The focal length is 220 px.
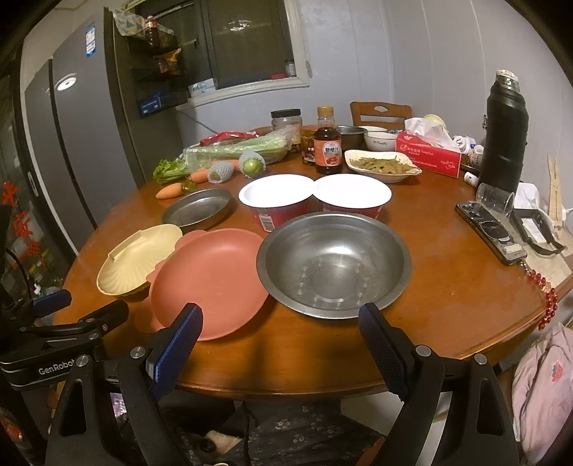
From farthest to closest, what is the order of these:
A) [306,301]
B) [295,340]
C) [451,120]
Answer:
[451,120]
[306,301]
[295,340]

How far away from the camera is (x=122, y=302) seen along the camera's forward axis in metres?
0.142

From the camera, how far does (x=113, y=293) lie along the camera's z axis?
227mm

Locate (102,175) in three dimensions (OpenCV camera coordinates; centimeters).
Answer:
(-92.6, -35.7, 81.5)

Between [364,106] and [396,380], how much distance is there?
140.9 cm

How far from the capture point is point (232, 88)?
1167 mm

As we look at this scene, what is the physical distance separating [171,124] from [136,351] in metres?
1.554

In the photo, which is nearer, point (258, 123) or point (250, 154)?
point (250, 154)

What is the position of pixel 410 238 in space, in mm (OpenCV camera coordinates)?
(175, -10, 267)

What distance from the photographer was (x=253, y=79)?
116.9 centimetres

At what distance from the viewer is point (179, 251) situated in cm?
25.5

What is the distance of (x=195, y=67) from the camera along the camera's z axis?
1.090m

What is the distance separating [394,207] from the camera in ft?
1.088

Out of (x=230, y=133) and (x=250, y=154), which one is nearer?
(x=250, y=154)

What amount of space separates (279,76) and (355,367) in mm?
1570

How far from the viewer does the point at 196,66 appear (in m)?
1.087

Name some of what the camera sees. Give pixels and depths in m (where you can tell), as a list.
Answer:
- cream shell-shaped plate [138, 260]: 0.289 m
- phone [490, 229]
- tissue box [428, 156]: 0.424 m
- shallow round metal pan [196, 212]: 0.396 m
- sauce bottle [328, 141]: 0.418 m
- steel bowl [333, 264]: 0.247 m

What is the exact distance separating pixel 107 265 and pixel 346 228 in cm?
34.8
